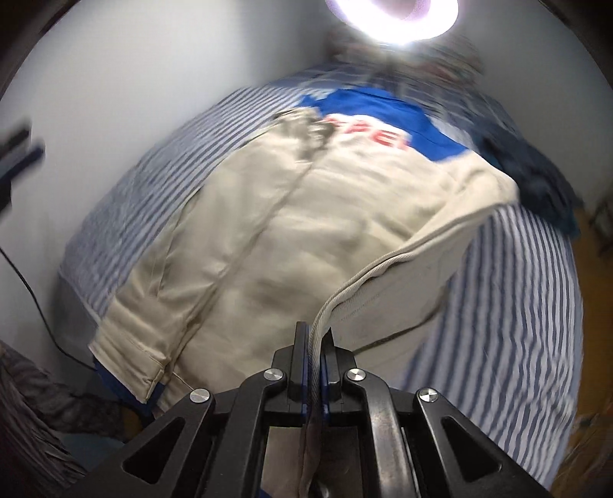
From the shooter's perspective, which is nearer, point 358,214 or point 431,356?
point 431,356

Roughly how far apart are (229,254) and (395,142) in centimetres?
35.0

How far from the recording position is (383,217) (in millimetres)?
278

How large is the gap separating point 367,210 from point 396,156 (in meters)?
0.15

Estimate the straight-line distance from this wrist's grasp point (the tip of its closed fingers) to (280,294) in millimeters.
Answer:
114

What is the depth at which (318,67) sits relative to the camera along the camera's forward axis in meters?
0.76

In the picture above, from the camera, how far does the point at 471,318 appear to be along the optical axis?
21.2 cm

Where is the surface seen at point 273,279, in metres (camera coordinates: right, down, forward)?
(-0.037, 0.010, 0.247)

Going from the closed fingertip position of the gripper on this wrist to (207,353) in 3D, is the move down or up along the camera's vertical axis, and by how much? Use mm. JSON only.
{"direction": "down", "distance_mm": 47}

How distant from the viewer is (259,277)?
0.817 ft

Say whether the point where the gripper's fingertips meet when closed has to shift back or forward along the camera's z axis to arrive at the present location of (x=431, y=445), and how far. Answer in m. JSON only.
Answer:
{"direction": "back", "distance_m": 0.086}

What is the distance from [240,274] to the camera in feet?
0.83

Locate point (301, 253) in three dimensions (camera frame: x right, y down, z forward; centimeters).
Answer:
(-0.8, -1.8, 25.9)

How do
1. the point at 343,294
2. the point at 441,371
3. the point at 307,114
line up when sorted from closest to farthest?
the point at 343,294 < the point at 441,371 < the point at 307,114

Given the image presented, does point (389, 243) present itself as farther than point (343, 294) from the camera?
Yes

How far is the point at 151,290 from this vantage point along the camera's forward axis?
0.23 metres

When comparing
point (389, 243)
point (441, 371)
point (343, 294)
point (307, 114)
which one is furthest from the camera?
point (307, 114)

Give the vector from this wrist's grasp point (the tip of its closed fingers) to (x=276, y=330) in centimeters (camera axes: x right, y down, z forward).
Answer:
(-3.2, 2.3, 9.2)

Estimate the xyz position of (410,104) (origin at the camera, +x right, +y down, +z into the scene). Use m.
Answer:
(0.251, -0.407, 0.437)

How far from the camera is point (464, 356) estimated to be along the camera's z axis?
19.3cm

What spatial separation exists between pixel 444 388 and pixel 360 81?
912mm

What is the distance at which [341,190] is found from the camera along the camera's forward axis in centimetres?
30.2

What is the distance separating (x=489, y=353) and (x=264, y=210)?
323mm

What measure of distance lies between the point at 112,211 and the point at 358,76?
0.93 m

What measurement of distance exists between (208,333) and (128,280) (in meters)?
0.14

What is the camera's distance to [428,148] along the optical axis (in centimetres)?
35.8

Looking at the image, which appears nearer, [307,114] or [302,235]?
[302,235]
